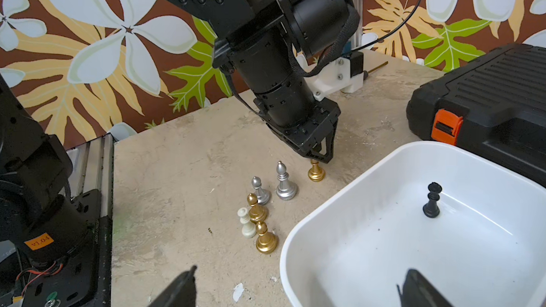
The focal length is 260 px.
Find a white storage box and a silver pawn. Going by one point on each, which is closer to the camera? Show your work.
White storage box: pixel (489, 252), depth ≈ 26.8 cm
Silver pawn: pixel (264, 194), depth ≈ 37.1 cm
Comparison: 26.8 < 37.1
Answer: white storage box
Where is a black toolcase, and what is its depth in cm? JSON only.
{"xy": [499, 108], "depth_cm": 33.0}
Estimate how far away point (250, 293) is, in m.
0.276
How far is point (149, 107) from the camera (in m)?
0.619
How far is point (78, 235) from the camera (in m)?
0.338
